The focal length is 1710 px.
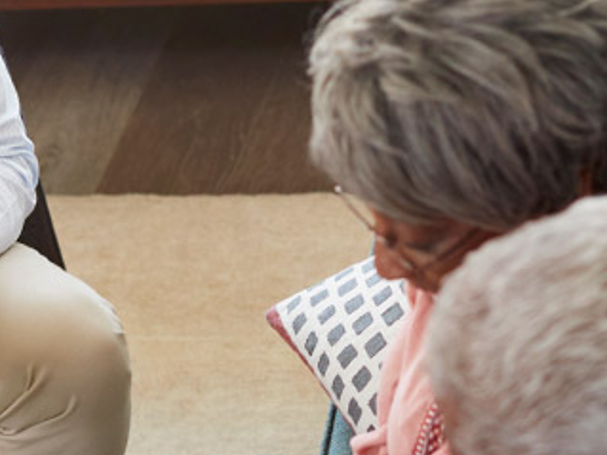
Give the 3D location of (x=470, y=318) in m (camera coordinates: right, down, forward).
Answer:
(0.08, 0.04, 0.85)

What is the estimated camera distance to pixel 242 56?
3.01 metres

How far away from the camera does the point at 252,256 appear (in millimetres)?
2508

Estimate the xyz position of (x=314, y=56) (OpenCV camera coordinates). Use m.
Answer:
(0.01, -0.11, 1.10)

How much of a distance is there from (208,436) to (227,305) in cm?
27

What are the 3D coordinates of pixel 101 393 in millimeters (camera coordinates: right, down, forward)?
(-204, 168, 1737)

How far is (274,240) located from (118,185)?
13.6 inches

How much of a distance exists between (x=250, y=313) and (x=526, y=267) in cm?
158

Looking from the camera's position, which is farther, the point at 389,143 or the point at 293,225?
the point at 293,225

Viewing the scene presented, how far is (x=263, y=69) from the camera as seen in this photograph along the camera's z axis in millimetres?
2953

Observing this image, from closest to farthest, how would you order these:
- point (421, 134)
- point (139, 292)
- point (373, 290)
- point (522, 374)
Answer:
point (522, 374), point (421, 134), point (373, 290), point (139, 292)

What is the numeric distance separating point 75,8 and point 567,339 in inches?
101

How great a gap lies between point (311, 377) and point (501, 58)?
1.28 meters

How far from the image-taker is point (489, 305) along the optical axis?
33.0 inches

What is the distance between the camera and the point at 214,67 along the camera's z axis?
299 centimetres

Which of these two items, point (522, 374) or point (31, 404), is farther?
point (31, 404)

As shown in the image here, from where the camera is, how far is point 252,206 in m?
2.61

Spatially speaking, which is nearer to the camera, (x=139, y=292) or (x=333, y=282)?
(x=333, y=282)

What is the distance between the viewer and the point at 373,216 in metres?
1.11

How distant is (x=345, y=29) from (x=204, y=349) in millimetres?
1335

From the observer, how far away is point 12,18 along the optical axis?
129 inches

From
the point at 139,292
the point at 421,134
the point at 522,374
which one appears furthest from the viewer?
the point at 139,292

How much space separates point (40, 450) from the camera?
1735 mm
